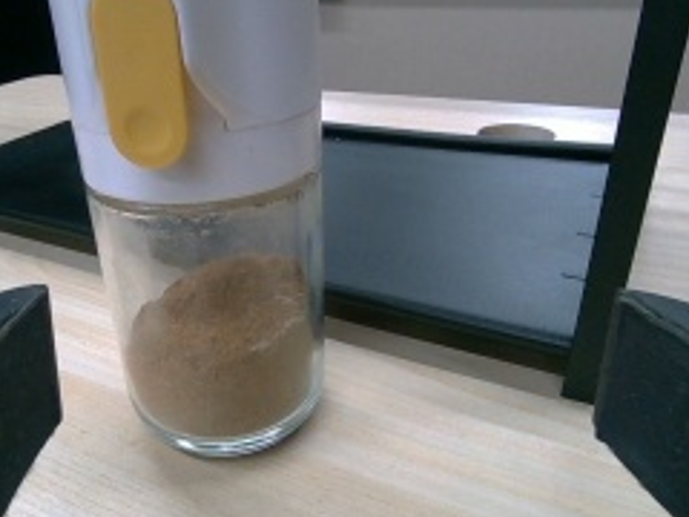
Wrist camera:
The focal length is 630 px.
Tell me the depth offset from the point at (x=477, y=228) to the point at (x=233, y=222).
-17.6 cm

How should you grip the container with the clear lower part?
Grip it gently but firmly around its sides and keep it upright, since the lower part looks like glass.

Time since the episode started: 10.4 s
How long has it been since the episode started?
10.4 seconds

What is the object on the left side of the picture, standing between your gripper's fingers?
It is a clear seasoning jar with a white top and a yellow tab, partly filled with brown powder.

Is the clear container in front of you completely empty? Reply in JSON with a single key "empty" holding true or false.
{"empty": false}

